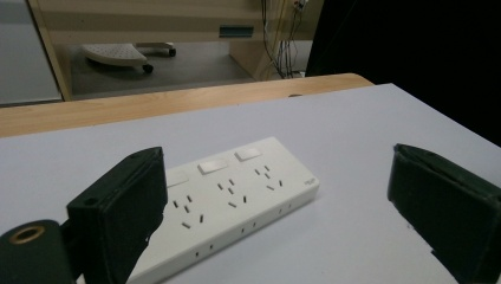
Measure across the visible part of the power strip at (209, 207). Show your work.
Actual size ≈ 8.9 cm
Edge pixels: (186, 163), (229, 244)
Size in the image = sqrt((229 - 186)^2 + (244 - 163)^2) = 92 px
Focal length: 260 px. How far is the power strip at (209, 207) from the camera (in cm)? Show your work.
Depth = focal length * actual size / size in the image = 260 * 8.9 / 92 = 25.2 cm
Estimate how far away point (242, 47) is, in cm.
198.7
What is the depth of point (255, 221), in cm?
23.4
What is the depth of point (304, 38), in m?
1.721
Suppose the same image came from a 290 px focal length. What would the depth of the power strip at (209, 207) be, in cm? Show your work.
Depth = focal length * actual size / size in the image = 290 * 8.9 / 92 = 28.1 cm
